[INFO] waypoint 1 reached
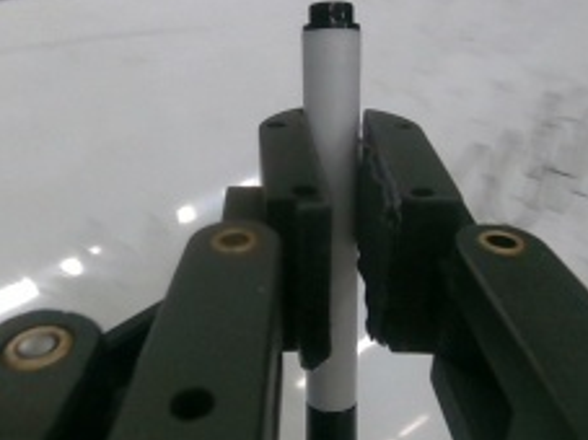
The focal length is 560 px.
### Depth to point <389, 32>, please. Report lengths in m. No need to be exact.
0.22

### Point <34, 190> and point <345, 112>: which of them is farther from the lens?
point <34, 190>

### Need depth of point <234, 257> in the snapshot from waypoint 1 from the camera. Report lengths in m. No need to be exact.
0.08

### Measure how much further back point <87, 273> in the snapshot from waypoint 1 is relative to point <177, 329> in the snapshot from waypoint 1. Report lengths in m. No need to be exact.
0.10

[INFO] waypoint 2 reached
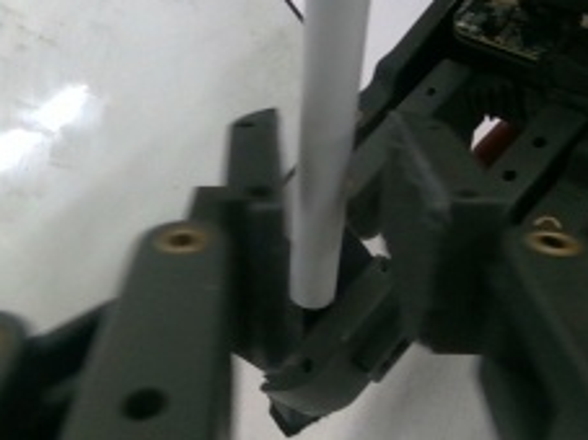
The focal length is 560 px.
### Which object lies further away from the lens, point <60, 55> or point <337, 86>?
point <60, 55>

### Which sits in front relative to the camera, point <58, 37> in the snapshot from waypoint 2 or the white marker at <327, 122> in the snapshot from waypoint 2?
white marker at <327, 122> in the snapshot from waypoint 2

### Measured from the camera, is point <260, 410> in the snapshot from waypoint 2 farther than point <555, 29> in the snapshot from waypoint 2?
yep

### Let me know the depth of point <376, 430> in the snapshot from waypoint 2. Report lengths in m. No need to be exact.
0.21

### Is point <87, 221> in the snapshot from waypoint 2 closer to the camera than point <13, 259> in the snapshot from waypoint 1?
nope

